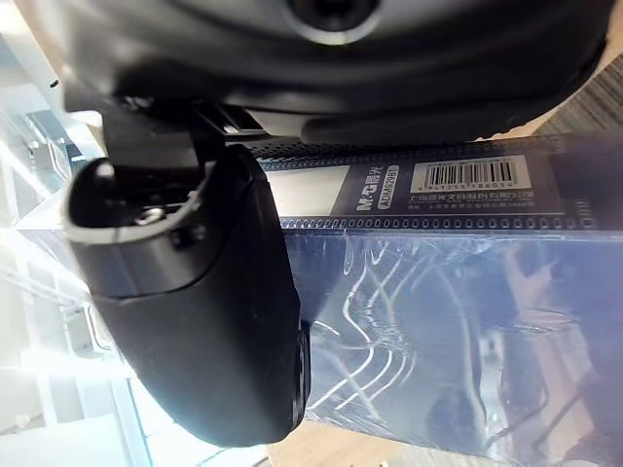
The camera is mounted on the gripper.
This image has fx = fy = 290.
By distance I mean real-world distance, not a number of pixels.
Question: dist the spot at pixel (494, 131) to the spot at pixel (402, 373)?
Answer: 92 mm

Question: what is distance between the spot at pixel (525, 281) and the spot at pixel (376, 54)
Answer: 68 mm

Question: Please compute the straight-line distance between the spot at pixel (490, 86) and the spot at pixel (491, 320).
Answer: 66 mm

Question: Depth estimate for the spot at pixel (490, 86), please.
Answer: 50 mm

Question: I'd like the distance from the camera to the spot at pixel (491, 320).
Answer: 87 mm

Question: distance from camera to the spot at pixel (402, 373)?
Answer: 115 mm

Question: Give the depth of the spot at pixel (525, 281) relative to the camera.
Answer: 77 mm

Question: Which is nearer to us in this shot, the spot at pixel (494, 131) or the spot at pixel (570, 353)?
Answer: the spot at pixel (494, 131)

